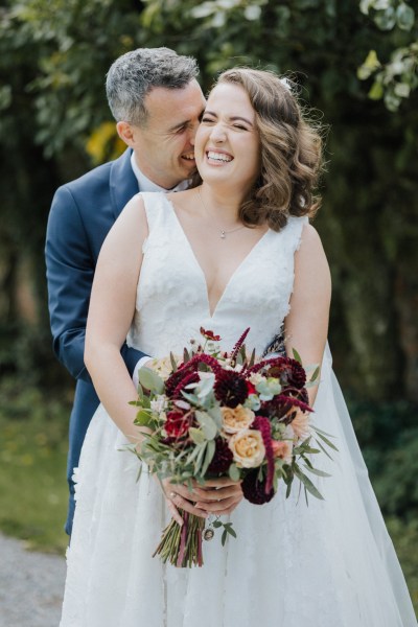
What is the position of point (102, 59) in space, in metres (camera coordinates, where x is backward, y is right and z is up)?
(-5.86, -0.64, 1.54)

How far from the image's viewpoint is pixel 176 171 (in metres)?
3.34

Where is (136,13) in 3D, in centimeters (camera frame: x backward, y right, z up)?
(-578, -43, 180)

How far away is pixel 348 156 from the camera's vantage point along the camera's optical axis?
6.89 meters

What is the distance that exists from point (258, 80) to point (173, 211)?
48cm

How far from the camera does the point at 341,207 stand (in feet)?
23.6

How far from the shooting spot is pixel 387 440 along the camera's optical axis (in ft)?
22.8

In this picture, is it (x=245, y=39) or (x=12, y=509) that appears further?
(x=12, y=509)

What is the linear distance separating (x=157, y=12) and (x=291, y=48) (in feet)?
2.70

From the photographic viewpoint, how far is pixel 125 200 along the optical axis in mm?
3328

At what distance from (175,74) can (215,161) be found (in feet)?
1.61

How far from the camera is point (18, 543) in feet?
20.2

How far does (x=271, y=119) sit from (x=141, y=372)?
894 millimetres

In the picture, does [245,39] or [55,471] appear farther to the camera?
[55,471]

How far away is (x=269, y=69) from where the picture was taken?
4.55m

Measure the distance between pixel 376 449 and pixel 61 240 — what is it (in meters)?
4.01

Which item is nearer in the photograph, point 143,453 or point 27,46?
point 143,453

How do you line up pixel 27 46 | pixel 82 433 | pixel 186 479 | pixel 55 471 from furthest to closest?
pixel 55 471 → pixel 27 46 → pixel 82 433 → pixel 186 479

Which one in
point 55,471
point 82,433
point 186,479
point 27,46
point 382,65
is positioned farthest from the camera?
point 55,471

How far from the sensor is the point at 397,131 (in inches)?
254

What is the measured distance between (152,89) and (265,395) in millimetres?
1269

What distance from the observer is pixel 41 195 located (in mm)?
10352

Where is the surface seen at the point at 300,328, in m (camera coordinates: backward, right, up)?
(-3.01, 0.28, -0.05)
